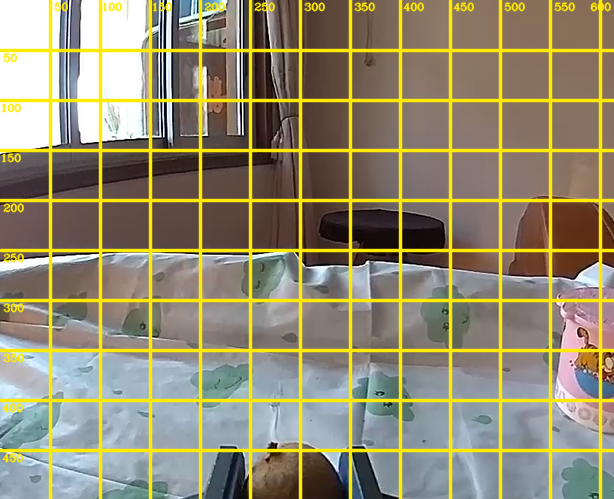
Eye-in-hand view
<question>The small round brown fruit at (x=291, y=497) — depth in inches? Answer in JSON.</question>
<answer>{"value_in": 3.7}</answer>
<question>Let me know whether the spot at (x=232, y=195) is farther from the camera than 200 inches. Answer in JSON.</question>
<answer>{"value": false}</answer>
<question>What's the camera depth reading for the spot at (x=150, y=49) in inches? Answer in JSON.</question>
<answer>{"value_in": 70.7}</answer>
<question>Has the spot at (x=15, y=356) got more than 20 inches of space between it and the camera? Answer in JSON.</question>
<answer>{"value": false}</answer>
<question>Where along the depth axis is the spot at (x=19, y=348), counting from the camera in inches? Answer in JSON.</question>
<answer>{"value_in": 14.8}</answer>
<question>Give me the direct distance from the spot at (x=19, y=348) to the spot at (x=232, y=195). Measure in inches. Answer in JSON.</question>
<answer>{"value_in": 73.5}</answer>
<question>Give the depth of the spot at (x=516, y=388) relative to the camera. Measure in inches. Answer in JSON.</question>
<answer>{"value_in": 12.9}</answer>
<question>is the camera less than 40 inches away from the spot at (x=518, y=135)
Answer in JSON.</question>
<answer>{"value": false}</answer>
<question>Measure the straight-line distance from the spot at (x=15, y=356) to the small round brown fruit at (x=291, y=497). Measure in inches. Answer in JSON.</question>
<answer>{"value_in": 14.8}</answer>
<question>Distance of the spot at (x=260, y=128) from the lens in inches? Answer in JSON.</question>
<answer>{"value_in": 94.2}</answer>
